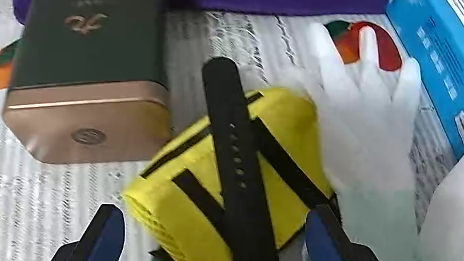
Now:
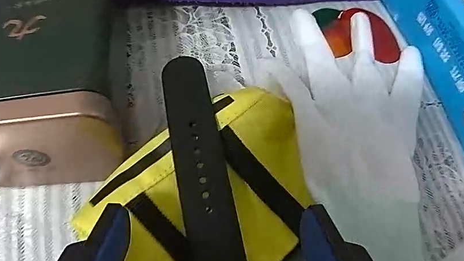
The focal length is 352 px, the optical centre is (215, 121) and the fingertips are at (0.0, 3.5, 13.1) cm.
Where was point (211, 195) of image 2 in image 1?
[244, 173]
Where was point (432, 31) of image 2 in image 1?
[430, 44]
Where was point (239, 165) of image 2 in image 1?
[266, 151]
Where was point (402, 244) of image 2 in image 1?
[399, 228]
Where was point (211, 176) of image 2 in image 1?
[244, 157]
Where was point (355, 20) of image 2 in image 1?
[363, 33]
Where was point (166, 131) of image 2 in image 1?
[206, 118]
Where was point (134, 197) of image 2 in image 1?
[178, 172]
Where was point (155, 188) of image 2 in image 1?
[196, 165]
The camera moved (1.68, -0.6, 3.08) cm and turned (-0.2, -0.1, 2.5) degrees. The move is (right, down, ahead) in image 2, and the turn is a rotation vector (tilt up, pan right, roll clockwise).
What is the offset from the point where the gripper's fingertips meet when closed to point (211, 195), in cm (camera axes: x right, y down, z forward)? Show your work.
In image 1: (244, 173)
Lens distortion: small
With the camera's turn undone = (244, 173) rotated by (0.2, 0.1, -2.5) degrees = (247, 170)
Parallax in x = 247 - 211 = 36 px
Pixels from centre = 247 - 215 = 32 px
Depth = (focal length × move right - pixels from centre × move ahead) / parallax = (352 × 1.68 - 32 × 3.08) / 36 = (591.36 - 98.56) / 36 = 492.8 / 36 = 13.7 cm
Right of the camera = (x - centre x) × depth / focal length = (211 - 215) × 13.7 / 352 = -0.2 cm
Down from the camera = (y - centre y) × depth / focal length = (195 - 121) × 13.7 / 352 = 2.9 cm
From the fingertips = (right, down, depth) - fingertips = (-0.2, 2.9, 13.7) - (0.0, 3.5, 13.1) = (-0.2, -0.6, 0.6) cm
If I closed now, would that point be between the fingertips? maybe
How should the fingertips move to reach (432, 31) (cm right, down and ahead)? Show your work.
In image 1: (430, 44)
Lens distortion: too large to triangulate
Depth ≈ 19.8 cm
Right of the camera ≈ 14.6 cm
Down from the camera ≈ -6.1 cm
From the fingertips = (right, down, depth) - fingertips = (14.6, -6.1, 19.8) - (0.0, 3.5, 13.1) = (14.6, -9.6, 6.7) cm
If I closed now, would that point be between the fingertips? no
